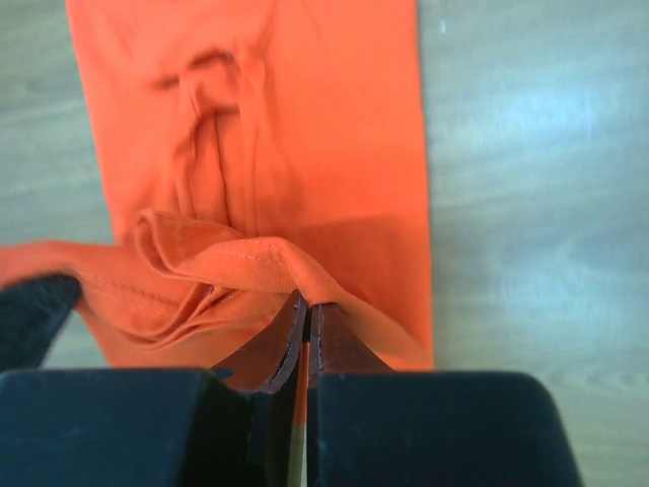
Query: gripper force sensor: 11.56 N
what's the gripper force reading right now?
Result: it's 11.56 N
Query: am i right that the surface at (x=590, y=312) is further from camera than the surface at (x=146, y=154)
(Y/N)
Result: N
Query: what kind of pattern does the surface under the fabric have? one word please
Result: woodgrain
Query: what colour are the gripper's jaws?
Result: they're a dark, nearly black colour.
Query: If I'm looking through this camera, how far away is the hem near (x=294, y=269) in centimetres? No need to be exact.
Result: 14 cm
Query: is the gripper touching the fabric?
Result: yes, at its tips
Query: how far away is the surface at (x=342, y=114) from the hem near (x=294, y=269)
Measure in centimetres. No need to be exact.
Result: 11 cm
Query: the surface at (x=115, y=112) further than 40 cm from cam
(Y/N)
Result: N
